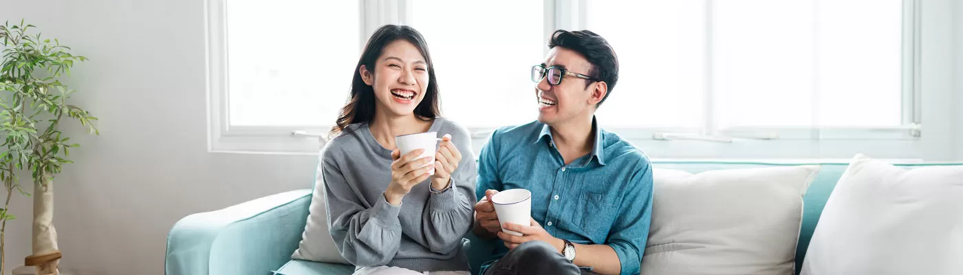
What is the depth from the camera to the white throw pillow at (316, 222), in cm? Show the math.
Edge pixels: (317, 162), (346, 263)
True span parallel to the image plane ~ 31.9 cm
Apparent span = sqrt((346 - 317)**2 + (263 - 162)**2) = 105 px
Focal length ~ 580 px
Distance = focal length * true span / apparent span = 580 * 31.9 / 105 = 176.2 cm
